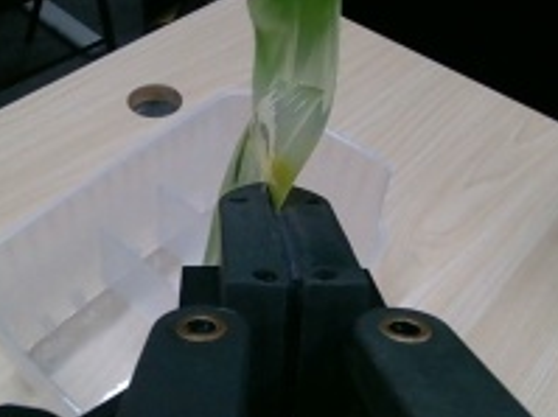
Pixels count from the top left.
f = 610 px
Q: How far do you reckon the surface at (349, 286) is from the surface at (77, 40)? Tell me briefly.
A: The distance from the surface at (349, 286) to the surface at (77, 40) is 1701 mm.
Q: is the surface at (349, 286) closer than 60 mm to the camera
A: No
Q: Measure how far the surface at (57, 230) and the surface at (107, 124) are from each other. Tell me briefly.
A: The estimated distance from the surface at (107, 124) to the surface at (57, 230) is 201 mm.
